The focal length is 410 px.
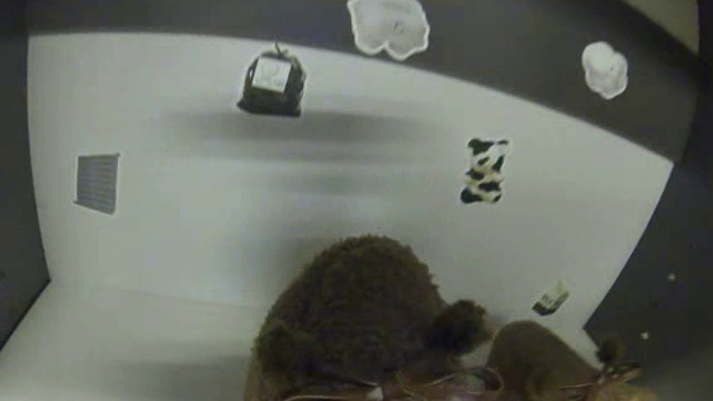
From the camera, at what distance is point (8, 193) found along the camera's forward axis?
0.552 feet

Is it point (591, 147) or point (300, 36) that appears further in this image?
point (591, 147)

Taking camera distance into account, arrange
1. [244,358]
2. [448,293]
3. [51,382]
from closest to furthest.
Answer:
[51,382] → [244,358] → [448,293]

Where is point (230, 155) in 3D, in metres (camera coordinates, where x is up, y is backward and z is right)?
(0.030, -0.219, -0.070)

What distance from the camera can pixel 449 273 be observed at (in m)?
0.29

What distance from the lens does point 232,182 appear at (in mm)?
227

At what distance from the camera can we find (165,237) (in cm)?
23.2

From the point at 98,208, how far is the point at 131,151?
5.0 cm

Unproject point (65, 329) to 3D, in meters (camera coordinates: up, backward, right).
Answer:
(-0.090, -0.193, -0.179)

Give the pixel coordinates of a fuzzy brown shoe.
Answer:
[369,353]

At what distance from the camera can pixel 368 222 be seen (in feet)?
0.84

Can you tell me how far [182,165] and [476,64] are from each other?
0.18 metres

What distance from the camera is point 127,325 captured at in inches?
8.51

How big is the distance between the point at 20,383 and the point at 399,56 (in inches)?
11.67

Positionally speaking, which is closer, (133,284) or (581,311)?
(133,284)

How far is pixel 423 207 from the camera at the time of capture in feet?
0.85

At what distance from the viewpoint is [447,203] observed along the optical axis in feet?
0.86

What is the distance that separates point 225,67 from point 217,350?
0.19 meters
